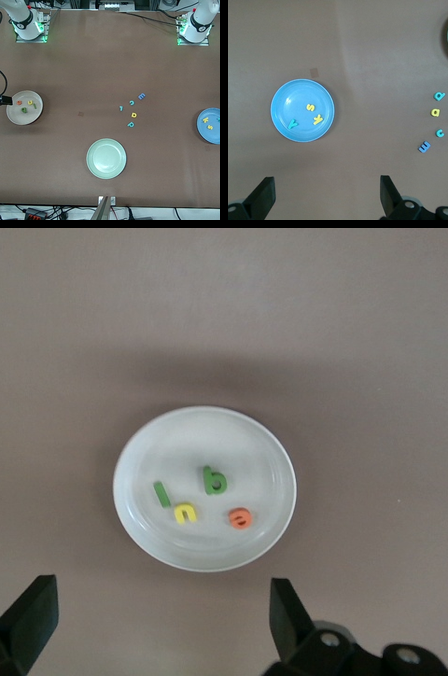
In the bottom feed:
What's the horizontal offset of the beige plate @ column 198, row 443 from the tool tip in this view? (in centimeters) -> I'd say 2.1 centimeters right.
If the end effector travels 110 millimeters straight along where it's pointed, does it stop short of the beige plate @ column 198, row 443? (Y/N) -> Y.
